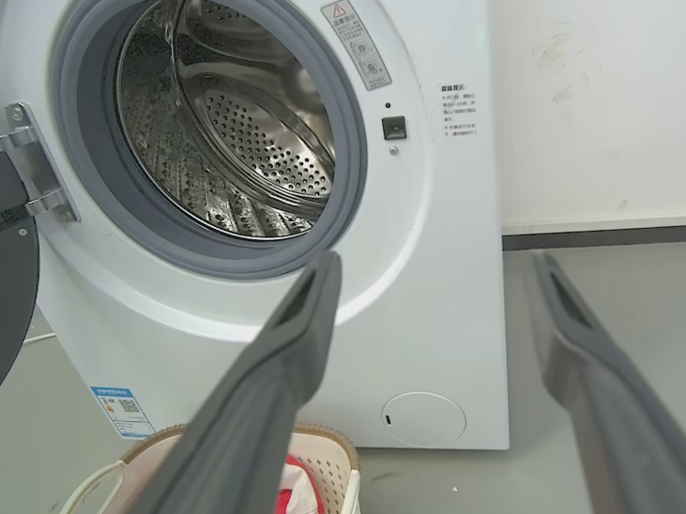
**Question:** Estimate depth: the spot at pixel (267, 129).
**Answer:** 0.900 m, roughly.

**Question:** Estimate depth: the spot at pixel (147, 190).
**Answer:** 0.642 m, roughly.

**Question:** Estimate depth: the spot at pixel (586, 378).
**Answer:** 0.072 m, roughly.

**Question:** Estimate depth: the spot at pixel (211, 18).
**Answer:** 0.821 m, roughly.

**Question:** Estimate depth: the spot at pixel (212, 423).
**Answer:** 0.074 m, roughly.

**Question:** Estimate depth: the spot at pixel (145, 358).
**Answer:** 0.687 m, roughly.

